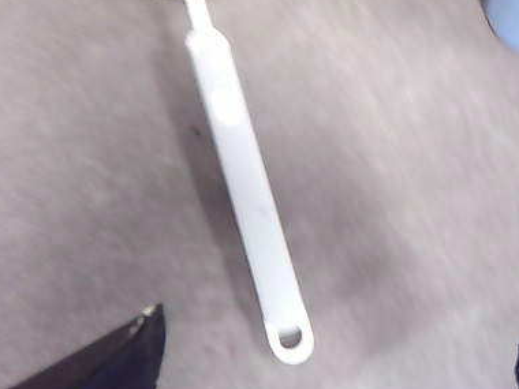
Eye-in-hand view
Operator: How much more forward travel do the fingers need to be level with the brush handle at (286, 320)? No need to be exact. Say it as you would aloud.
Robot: thirteen centimetres
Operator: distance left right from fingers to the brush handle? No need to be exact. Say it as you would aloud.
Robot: left: three centimetres
